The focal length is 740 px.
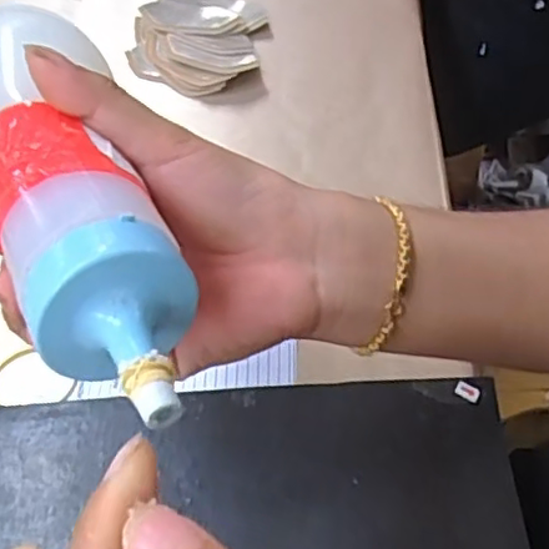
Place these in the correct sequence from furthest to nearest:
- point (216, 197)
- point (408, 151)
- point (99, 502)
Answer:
point (408, 151) > point (216, 197) > point (99, 502)

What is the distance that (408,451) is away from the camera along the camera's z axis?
0.387 metres

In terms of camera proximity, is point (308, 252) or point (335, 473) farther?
point (335, 473)

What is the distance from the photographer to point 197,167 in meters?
0.250

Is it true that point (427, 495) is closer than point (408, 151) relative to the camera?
Yes

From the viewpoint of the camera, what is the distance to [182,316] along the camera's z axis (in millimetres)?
210

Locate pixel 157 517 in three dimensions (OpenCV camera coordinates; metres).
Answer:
(-0.023, 0.048, 0.153)

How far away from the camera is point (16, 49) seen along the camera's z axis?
0.862 feet

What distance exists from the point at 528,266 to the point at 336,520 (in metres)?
0.155

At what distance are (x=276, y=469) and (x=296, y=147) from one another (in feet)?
0.731

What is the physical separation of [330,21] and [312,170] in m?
0.146

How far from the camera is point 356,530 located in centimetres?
36.6

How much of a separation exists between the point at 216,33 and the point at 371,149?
0.150 meters

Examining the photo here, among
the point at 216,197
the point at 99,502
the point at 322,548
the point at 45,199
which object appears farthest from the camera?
the point at 322,548

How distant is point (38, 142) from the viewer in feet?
0.732

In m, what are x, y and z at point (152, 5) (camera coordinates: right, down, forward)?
(-0.094, -0.207, 0.552)

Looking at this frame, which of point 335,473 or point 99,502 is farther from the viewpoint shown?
point 335,473

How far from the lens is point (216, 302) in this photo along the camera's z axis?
26.1 cm

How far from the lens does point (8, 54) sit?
0.865 ft

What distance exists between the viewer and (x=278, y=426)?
39.9cm

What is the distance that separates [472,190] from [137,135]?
0.941 meters

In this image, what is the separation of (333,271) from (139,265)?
90mm

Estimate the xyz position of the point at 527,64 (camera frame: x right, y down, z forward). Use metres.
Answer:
(0.240, -0.200, 0.696)
